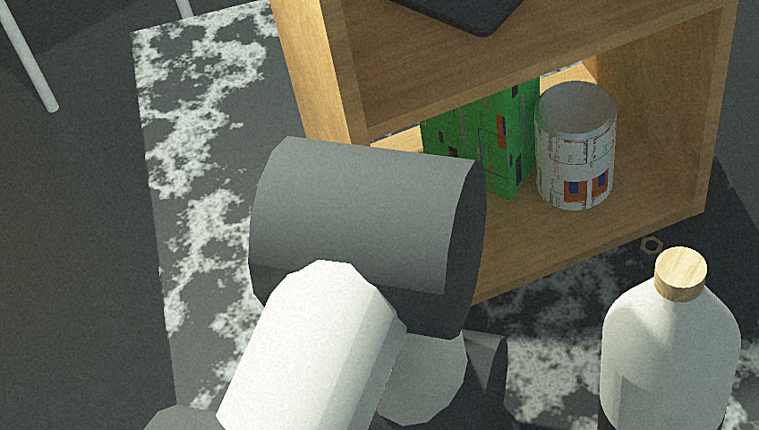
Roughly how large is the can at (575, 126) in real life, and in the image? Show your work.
True size ≈ 12.5 cm
Opposite edges: (575, 81), (575, 210)
Size in the image = 210 - 81 = 129 px
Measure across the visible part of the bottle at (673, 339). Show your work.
True size ≈ 8.6 cm
Opposite edges: (603, 336), (740, 343)
Size in the image = sqrt((740 - 603)^2 + (343 - 336)^2) = 137 px
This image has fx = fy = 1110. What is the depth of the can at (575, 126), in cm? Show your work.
Distance from the camera = focal length * true size / size in the image = 1110 * 12.5 / 129 = 107.6 cm
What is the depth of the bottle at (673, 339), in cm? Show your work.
Distance from the camera = focal length * true size / size in the image = 1110 * 8.6 / 137 = 69.7 cm
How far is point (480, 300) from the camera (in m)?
1.033
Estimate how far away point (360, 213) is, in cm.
61.1
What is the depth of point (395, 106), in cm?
81.7
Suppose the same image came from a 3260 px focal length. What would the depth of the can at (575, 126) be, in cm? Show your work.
Distance from the camera = focal length * true size / size in the image = 3260 * 12.5 / 129 = 315.9 cm
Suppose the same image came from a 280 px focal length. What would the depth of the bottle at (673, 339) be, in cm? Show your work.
Distance from the camera = focal length * true size / size in the image = 280 * 8.6 / 137 = 17.6 cm
